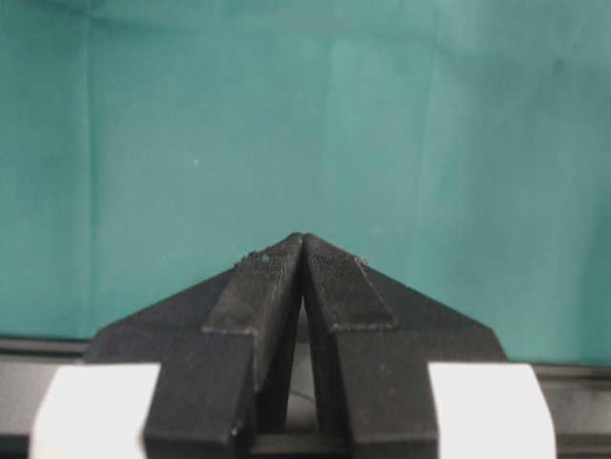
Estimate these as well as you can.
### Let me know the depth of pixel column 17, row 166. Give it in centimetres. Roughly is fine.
about 43 centimetres

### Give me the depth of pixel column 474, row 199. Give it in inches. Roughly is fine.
about 18 inches

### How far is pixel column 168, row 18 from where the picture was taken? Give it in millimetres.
about 416 millimetres

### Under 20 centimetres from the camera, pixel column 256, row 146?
nope

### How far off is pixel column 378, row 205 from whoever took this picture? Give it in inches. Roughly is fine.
about 18 inches

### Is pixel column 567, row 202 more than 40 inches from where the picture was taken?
nope

